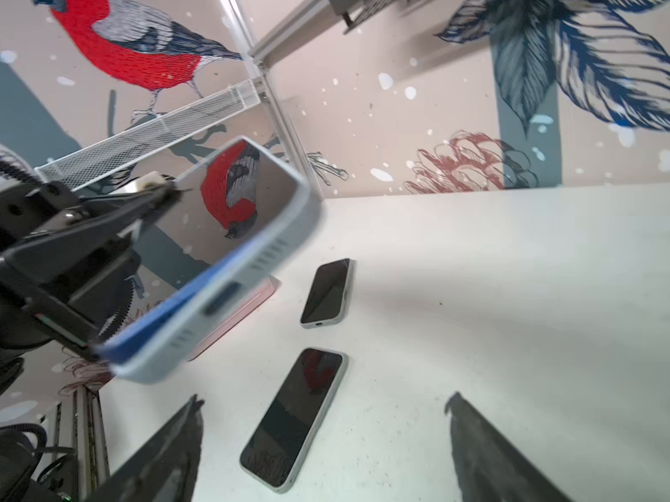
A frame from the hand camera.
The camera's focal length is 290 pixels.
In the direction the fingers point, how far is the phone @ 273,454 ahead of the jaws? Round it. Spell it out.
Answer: Five inches
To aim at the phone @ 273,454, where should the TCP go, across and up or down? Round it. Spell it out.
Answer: Left by two inches / down by nine inches
